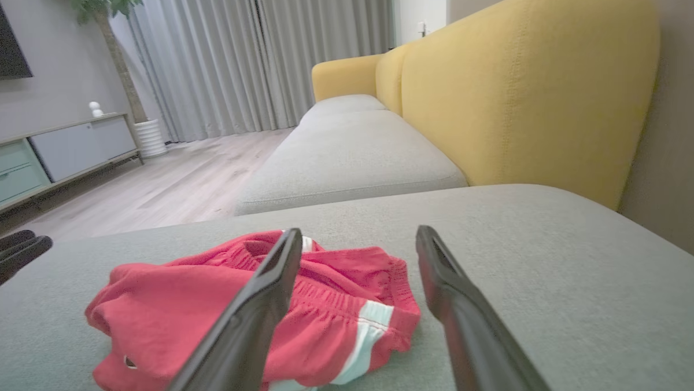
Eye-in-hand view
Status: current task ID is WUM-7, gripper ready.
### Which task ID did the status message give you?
The task ID is WUM-7.

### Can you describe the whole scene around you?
I'm over a grey sofa with a yellow back, and a crumpled red garment with pale stripes lies between and beside my gripper fingers. Beyond the sofa there is a light wood-look floor, a low cabinet and a plant in a white pot. Long grey curtains hang at the back of the room.

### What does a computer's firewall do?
Filters network traffic.

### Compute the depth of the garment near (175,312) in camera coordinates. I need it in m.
0.183 m.

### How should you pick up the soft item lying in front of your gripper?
Pinch a fold and lift gently.

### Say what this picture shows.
A red garment with pale stripes lies on a grey sofa seat in front of two dark gripper fingers, with a living room behind.

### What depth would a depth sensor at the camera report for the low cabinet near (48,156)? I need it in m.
1.887 m.

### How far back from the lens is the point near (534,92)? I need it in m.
0.515 m.

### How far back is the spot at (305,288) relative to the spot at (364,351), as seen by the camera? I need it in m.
0.027 m.

